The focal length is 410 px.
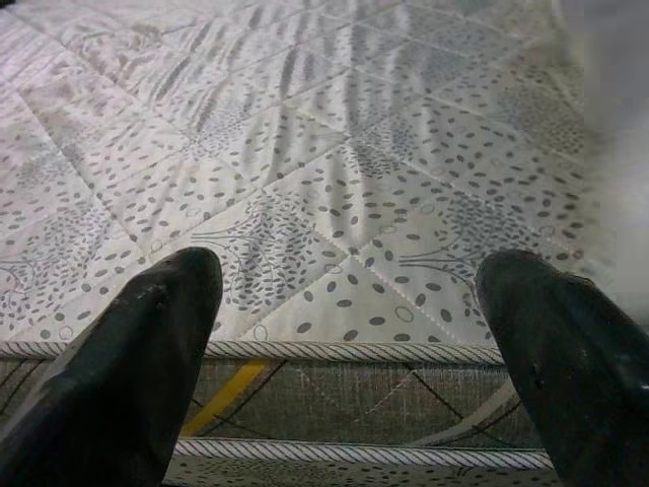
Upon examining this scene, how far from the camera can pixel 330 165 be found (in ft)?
1.107

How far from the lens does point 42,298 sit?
0.901 feet

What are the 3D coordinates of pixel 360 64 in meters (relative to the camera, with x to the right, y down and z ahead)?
(0.039, -0.198, 0.459)

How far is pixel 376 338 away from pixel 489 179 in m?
0.160

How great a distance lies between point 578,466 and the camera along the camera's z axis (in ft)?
0.211

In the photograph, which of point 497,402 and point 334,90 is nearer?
point 497,402

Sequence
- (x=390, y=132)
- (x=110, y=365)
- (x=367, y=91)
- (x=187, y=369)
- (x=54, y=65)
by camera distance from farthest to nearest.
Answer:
(x=54, y=65) → (x=367, y=91) → (x=390, y=132) → (x=187, y=369) → (x=110, y=365)

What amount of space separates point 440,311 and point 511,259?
0.151 m

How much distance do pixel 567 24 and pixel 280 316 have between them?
0.503 meters

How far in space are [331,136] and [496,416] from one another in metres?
0.254

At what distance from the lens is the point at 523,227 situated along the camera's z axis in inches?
10.80

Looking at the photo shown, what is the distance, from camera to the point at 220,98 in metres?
0.436

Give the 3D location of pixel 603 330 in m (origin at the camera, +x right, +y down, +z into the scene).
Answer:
(0.042, 0.013, 0.062)

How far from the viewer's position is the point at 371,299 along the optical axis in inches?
9.69

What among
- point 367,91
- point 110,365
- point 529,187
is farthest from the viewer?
point 367,91

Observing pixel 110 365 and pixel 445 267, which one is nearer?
pixel 110 365

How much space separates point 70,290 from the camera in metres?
0.277

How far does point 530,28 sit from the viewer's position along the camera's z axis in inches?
19.31

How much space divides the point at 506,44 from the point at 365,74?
0.172m

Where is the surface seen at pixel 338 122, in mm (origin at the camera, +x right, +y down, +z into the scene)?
(11, -111, 382)

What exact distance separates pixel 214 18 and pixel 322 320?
1.829ft

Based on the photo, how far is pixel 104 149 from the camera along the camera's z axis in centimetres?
39.1

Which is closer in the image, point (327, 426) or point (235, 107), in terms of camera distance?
point (327, 426)
